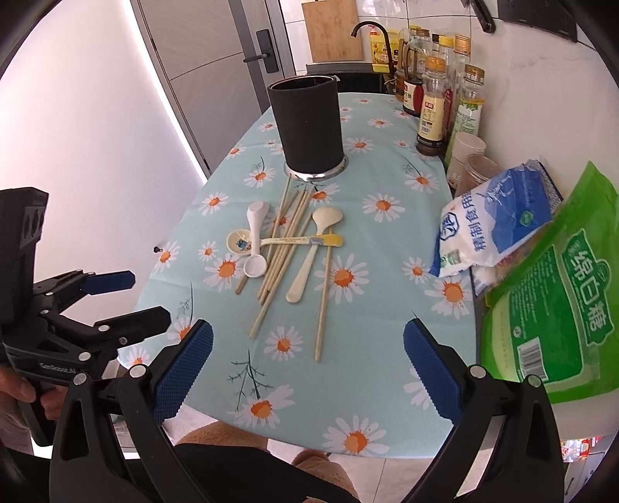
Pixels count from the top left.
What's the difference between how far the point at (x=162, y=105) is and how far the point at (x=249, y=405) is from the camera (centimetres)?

98.1 centimeters.

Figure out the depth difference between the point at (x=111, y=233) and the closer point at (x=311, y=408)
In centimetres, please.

86.2 centimeters.

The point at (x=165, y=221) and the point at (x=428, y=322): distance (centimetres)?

175.5 centimeters.

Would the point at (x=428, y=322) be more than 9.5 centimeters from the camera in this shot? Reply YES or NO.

YES.

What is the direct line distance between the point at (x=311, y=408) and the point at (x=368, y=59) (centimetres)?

132.9 centimeters.

